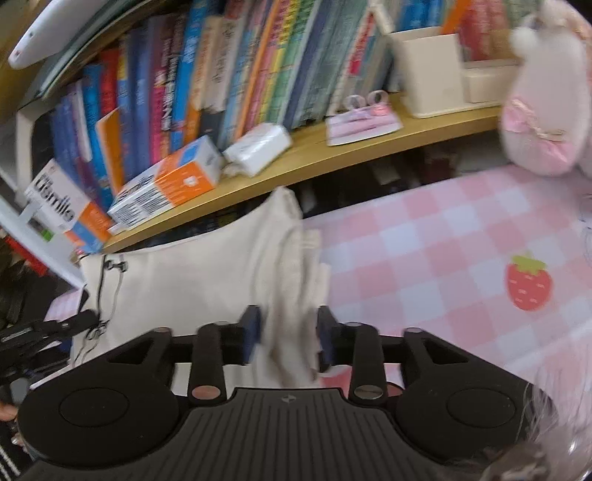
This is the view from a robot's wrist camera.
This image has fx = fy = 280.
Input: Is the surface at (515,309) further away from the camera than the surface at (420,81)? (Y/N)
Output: N
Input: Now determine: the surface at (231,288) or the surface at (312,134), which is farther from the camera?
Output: The more distant is the surface at (312,134).
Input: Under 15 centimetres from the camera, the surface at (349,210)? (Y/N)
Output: N
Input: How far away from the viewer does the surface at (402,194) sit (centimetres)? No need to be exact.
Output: Roughly 21 centimetres from the viewpoint.
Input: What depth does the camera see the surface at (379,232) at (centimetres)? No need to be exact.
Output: It's about 20 centimetres away.
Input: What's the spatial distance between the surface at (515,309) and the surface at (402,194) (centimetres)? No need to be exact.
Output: The distance is about 13 centimetres.
